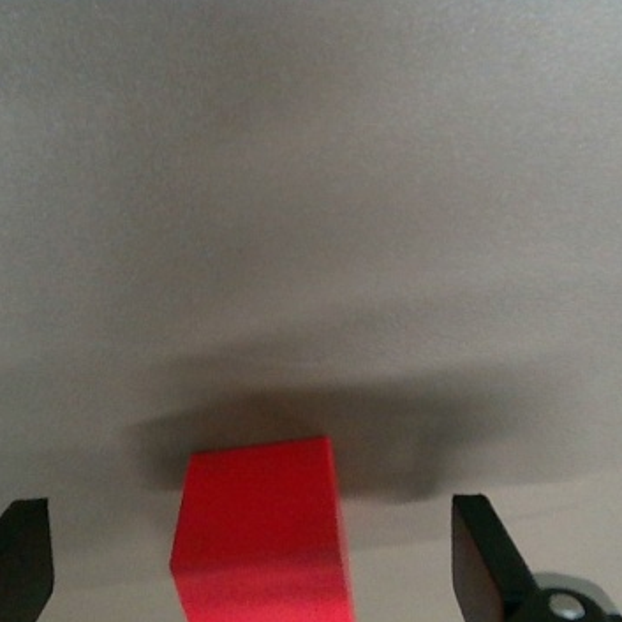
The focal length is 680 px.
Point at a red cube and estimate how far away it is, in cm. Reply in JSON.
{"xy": [259, 555], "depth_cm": 13.5}
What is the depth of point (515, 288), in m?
0.15
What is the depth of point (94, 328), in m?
0.15
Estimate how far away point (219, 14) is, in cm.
12.5
